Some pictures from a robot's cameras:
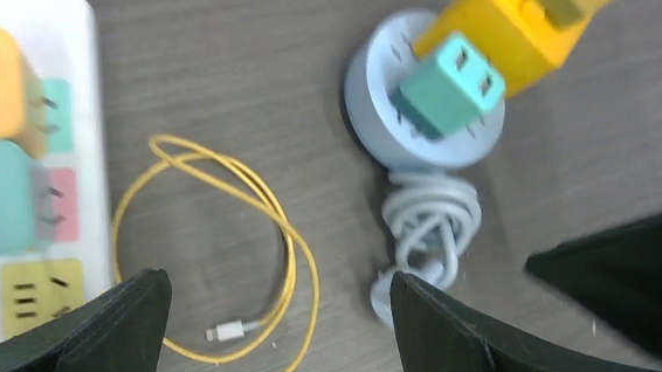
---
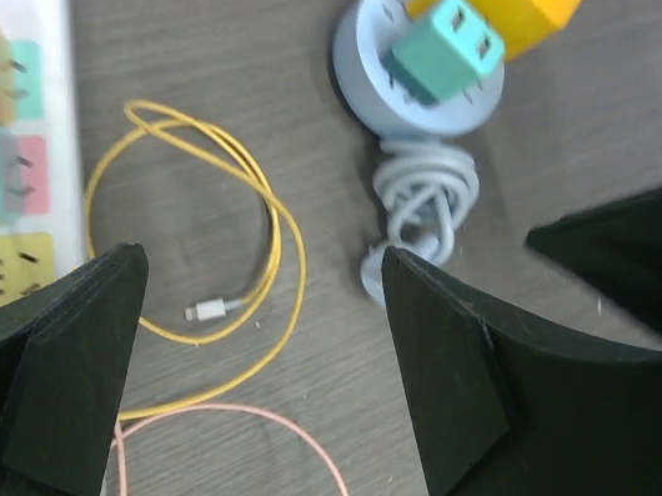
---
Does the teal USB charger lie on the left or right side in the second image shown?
right

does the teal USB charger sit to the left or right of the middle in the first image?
right

